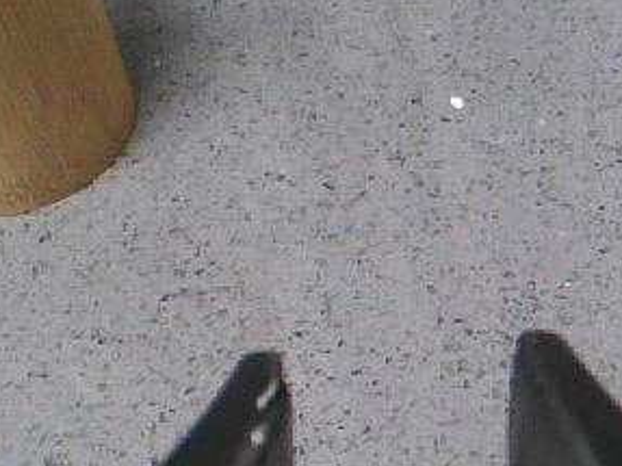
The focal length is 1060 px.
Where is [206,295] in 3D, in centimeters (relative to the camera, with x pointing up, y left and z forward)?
(-1.9, 3.2, 33.9)

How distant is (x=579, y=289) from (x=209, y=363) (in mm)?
114

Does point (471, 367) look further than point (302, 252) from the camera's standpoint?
No

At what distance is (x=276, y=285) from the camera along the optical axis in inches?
13.33

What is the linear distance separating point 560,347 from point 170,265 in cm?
25.0

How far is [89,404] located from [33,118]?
89mm

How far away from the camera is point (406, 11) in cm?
41.0

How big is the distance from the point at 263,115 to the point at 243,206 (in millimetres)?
42

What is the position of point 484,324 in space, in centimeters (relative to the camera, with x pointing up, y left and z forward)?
(-2.7, -5.2, 32.1)

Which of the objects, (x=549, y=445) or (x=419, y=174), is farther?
(x=419, y=174)

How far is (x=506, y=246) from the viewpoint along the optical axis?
337 millimetres

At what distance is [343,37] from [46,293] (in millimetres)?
144

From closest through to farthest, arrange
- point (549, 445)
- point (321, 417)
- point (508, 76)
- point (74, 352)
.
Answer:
point (549, 445) < point (321, 417) < point (74, 352) < point (508, 76)

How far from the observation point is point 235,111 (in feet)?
1.267

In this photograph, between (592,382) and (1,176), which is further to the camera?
(1,176)

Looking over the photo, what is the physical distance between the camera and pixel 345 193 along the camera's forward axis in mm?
358

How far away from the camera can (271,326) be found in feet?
1.083

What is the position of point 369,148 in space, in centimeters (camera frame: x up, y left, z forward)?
(2.9, -2.0, 36.8)

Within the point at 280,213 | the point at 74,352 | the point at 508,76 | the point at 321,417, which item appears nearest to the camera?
the point at 321,417

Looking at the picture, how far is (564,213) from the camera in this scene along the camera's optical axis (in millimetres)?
342

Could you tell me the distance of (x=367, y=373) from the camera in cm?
31.6

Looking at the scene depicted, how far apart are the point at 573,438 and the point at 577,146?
0.281 meters

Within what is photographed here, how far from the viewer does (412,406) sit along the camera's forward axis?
30.8cm
